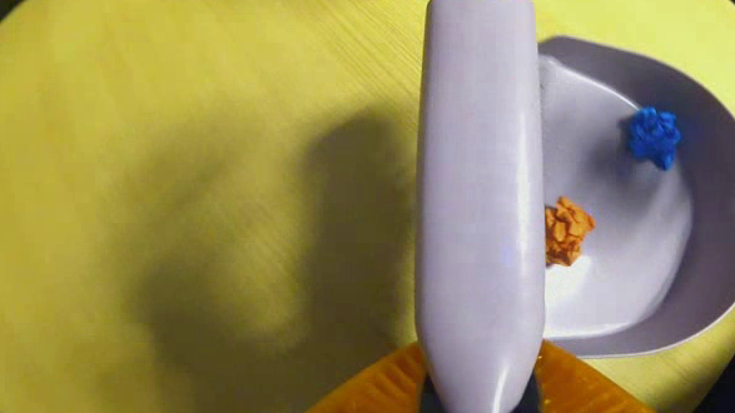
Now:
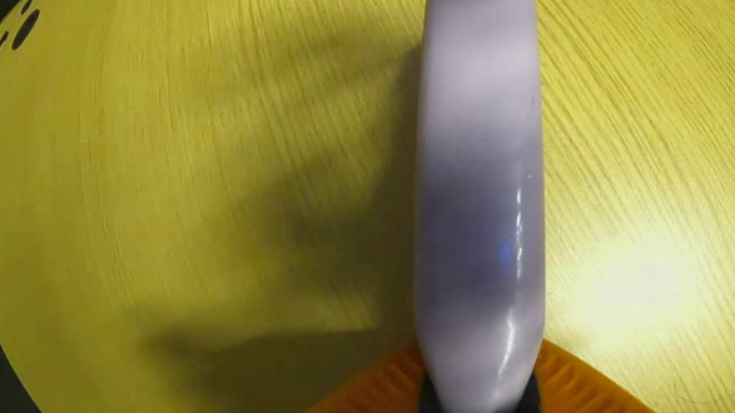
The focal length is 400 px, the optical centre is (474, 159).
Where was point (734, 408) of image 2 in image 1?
out of view
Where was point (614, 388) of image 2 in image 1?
on the gripper
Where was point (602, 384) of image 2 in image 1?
on the gripper
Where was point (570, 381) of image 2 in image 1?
on the gripper
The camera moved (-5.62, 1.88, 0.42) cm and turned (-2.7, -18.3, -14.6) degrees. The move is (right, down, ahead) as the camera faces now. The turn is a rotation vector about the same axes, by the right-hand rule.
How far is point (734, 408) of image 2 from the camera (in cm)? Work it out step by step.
Same point in image 1: out of view, so can't triangulate
Estimated depth ≈ 12.4 cm
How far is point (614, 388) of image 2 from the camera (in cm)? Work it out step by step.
Same point in image 1: it moves with the camera, so can't triangulate
Estimated depth ≈ 9.5 cm
